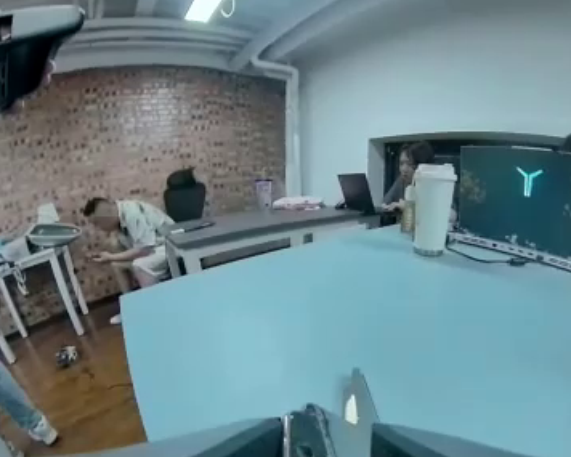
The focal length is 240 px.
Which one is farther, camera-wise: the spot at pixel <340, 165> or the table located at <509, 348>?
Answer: the spot at pixel <340, 165>
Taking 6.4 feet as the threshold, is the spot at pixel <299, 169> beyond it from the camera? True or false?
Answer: true
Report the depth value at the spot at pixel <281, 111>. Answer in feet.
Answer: 9.6 feet
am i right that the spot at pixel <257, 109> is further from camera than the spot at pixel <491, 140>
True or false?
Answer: true
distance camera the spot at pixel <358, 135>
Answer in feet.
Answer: 7.2 feet
